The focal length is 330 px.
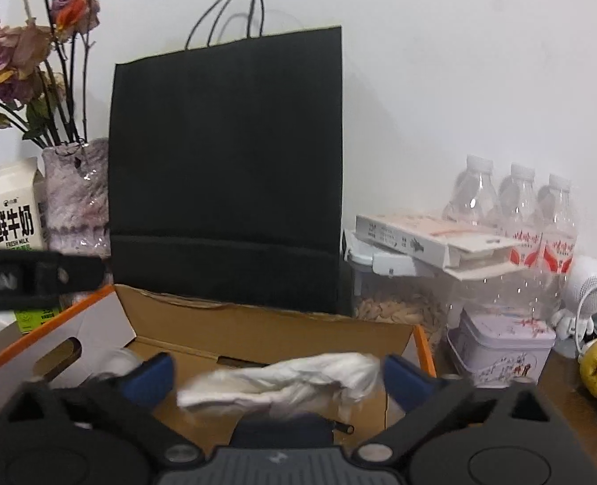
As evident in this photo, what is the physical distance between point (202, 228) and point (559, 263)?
0.412 m

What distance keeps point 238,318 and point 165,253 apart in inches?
4.07

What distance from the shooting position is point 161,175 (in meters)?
0.306

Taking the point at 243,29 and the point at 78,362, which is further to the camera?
the point at 243,29

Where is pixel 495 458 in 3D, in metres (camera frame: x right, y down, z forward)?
(0.039, 0.040, 0.045)

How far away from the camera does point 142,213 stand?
318 mm

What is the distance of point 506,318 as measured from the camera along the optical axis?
297 millimetres

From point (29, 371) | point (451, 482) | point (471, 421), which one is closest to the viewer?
point (451, 482)

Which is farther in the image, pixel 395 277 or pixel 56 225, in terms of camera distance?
pixel 56 225

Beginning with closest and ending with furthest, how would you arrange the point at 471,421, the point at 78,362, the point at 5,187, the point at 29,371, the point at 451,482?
the point at 451,482, the point at 471,421, the point at 29,371, the point at 78,362, the point at 5,187

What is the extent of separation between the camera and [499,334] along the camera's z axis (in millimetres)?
267

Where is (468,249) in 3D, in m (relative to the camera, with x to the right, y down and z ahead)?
(0.128, 0.002, 0.226)

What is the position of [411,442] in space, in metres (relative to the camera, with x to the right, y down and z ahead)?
(0.024, 0.040, 0.056)

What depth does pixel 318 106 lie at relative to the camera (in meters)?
0.256

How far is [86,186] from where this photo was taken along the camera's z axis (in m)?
0.316

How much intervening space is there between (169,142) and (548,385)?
0.481 m

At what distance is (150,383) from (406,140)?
1.191 ft

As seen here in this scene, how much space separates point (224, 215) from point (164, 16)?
330mm

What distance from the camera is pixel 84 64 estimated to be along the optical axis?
370mm

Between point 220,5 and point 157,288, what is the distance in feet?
1.230

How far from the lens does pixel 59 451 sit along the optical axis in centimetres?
4.1

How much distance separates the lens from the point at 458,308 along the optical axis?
1.052 ft

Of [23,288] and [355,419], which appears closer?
[23,288]
